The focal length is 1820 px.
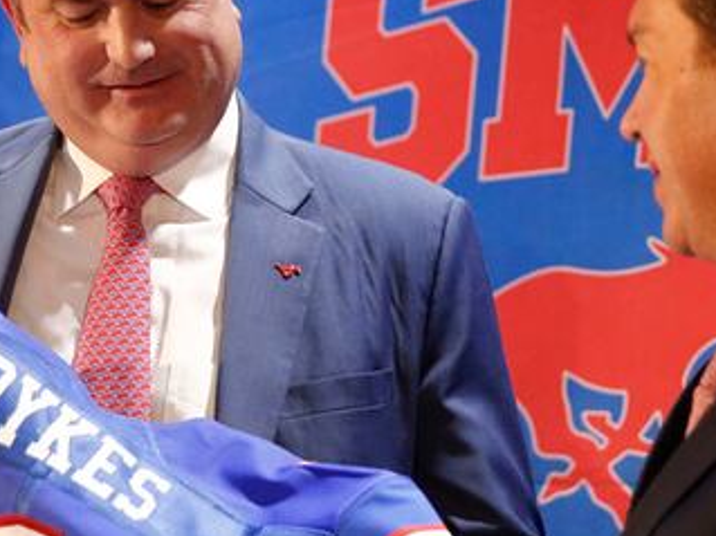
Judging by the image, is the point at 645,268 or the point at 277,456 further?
the point at 645,268

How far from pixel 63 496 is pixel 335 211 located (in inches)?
24.4

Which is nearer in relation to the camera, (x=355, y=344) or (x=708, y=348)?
(x=355, y=344)

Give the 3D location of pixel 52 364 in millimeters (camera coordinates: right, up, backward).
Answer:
(-317, -101, -1882)

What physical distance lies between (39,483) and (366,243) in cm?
60

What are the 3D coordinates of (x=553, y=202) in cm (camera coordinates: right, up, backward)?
(37, 12, -352)

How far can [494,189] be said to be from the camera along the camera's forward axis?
11.7 feet

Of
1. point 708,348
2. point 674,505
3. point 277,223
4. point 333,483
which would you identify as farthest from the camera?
point 708,348

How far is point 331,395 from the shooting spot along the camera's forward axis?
2089 millimetres

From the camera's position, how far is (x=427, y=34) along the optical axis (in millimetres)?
3684

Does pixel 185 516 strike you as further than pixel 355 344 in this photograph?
No

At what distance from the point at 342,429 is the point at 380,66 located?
5.77ft

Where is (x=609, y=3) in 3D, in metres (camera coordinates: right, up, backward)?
(0.48, 0.50, -3.51)

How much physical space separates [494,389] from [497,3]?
1609mm

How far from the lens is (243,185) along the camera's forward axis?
87.5 inches

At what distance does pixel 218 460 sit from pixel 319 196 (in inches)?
18.6

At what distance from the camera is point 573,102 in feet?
11.5

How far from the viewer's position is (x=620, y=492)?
3415 millimetres

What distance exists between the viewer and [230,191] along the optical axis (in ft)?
7.38

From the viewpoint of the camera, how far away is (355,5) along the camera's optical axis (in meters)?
3.77

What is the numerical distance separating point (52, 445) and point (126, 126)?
50 cm

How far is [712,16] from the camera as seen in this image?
1532 mm

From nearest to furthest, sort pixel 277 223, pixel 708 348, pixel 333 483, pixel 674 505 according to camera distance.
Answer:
pixel 674 505 → pixel 333 483 → pixel 277 223 → pixel 708 348
